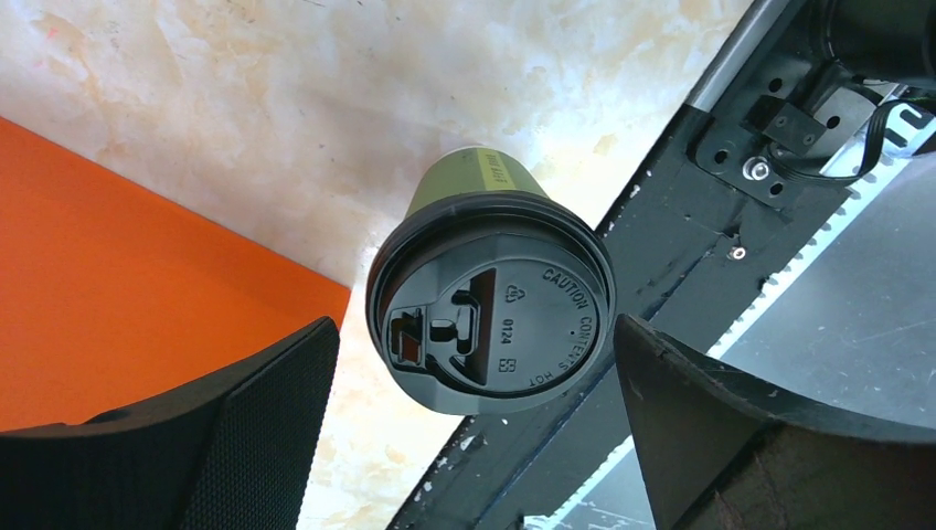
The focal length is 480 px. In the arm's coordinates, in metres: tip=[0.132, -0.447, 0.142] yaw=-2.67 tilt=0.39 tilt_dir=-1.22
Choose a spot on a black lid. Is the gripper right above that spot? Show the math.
Black lid: pixel (492, 289)
Spot straight below the gripper: (475, 327)
Gap right in the picture ≈ 0.006 m
Gap up in the picture ≈ 0.014 m
Picture right, in the arm's axes = (cos(yaw), sin(yaw)) = (cos(-2.67), sin(-2.67)) = (-0.891, -0.454)
Picture up, in the arm's axes = (-sin(yaw), cos(yaw)) = (0.454, -0.891)
Move = gap right · picture right + gap up · picture up = 0.006 · (-0.891, -0.454) + 0.014 · (0.454, -0.891) = (0.001, -0.015) m
New position = tip + move = (0.132, -0.447) + (0.001, -0.015) = (0.133, -0.462) m
Length of the move = √(0.001² + (-0.015)²) = 0.015 m
Lined up (within 0.02 m)? 0.015 < 0.02, so yes
